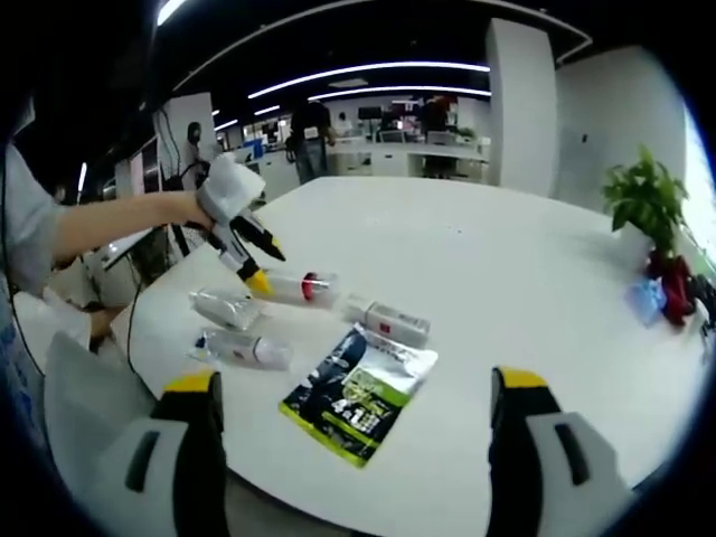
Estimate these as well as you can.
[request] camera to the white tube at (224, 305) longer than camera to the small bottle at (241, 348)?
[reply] Yes.
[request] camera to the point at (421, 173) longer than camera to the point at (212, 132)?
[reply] No.
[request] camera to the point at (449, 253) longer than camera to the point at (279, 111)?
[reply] No.
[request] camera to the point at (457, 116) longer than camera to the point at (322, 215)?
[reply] Yes.
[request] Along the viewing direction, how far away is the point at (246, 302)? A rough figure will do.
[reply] 0.34 m.
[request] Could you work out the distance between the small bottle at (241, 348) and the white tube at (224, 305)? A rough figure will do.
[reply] 0.10 m.
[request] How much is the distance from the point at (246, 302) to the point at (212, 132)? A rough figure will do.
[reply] 4.88 m.
